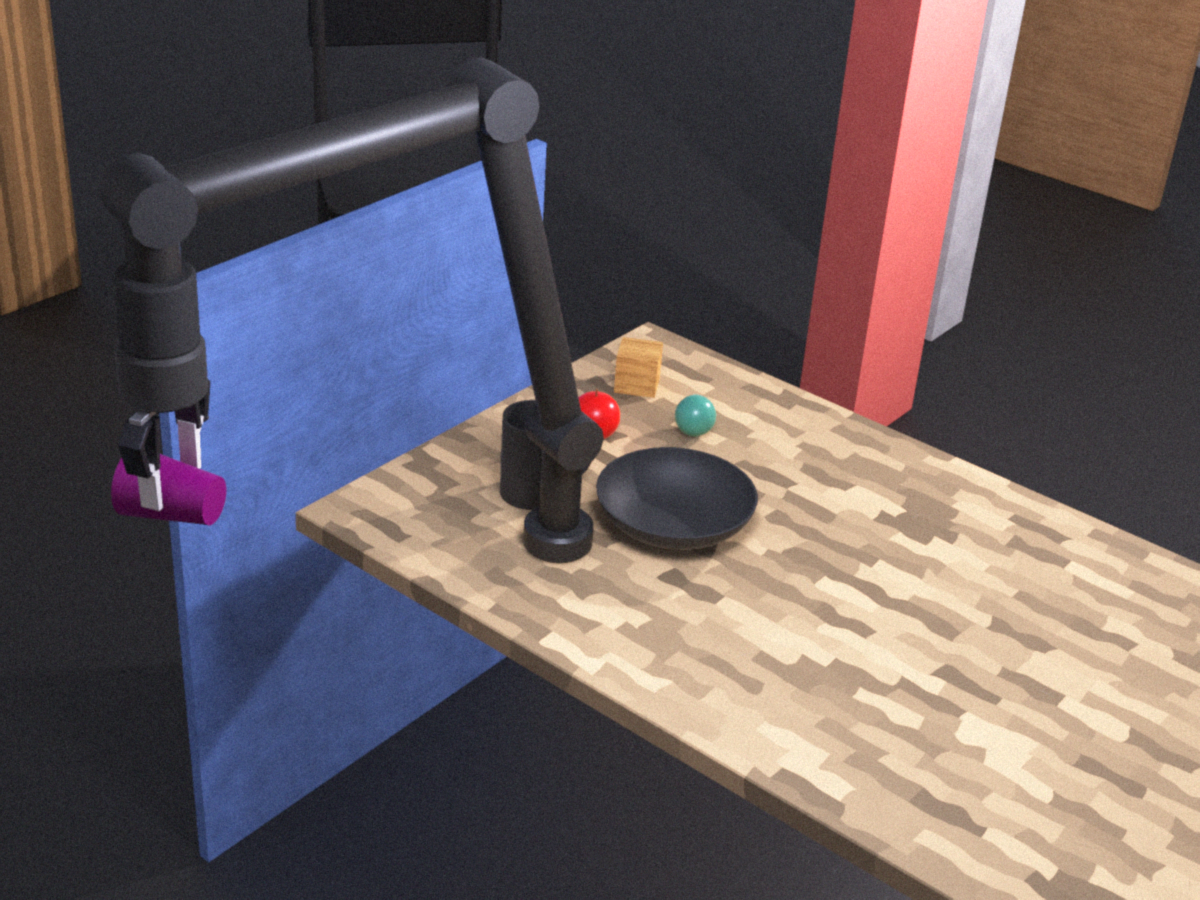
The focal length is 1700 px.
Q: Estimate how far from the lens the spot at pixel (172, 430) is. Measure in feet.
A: 7.1 feet
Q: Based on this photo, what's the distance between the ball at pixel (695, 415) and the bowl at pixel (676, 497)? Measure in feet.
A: 0.5 feet
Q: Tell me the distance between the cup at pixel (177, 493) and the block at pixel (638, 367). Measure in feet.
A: 2.7 feet
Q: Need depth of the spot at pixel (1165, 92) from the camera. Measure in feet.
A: 15.4 feet
